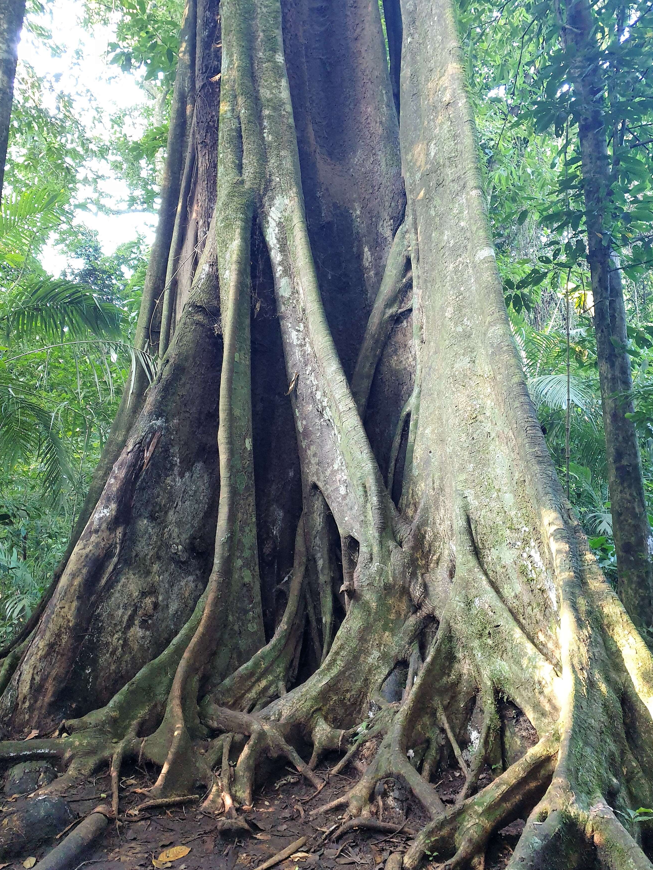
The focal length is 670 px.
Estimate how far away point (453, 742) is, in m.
2.64
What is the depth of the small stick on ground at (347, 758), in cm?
278.5
